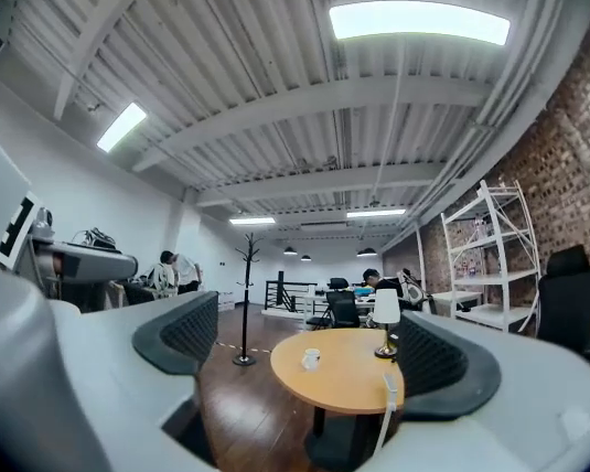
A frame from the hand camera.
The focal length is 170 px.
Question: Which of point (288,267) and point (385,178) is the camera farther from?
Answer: Point (288,267)

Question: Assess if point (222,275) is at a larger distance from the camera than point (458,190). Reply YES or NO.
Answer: YES

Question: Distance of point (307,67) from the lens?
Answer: About 3.6 ft

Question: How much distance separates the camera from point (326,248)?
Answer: About 17.6 ft

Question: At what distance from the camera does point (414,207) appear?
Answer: About 10.1 ft

